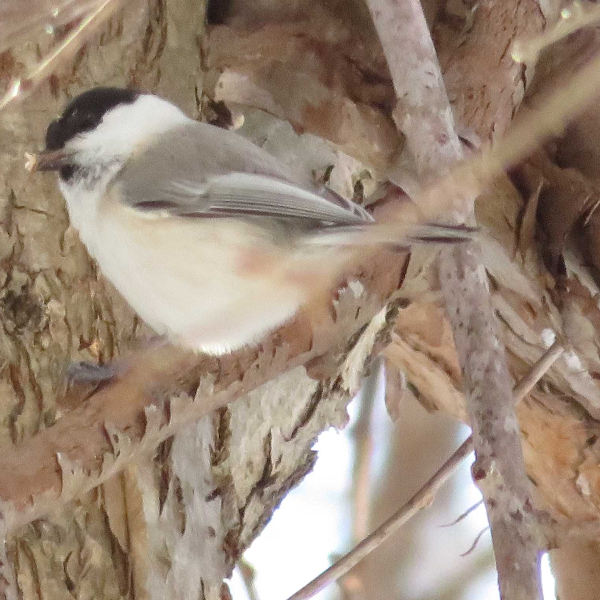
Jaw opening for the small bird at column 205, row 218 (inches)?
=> approximately 2.0 inches
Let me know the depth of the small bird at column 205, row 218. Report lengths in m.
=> approximately 0.329 metres
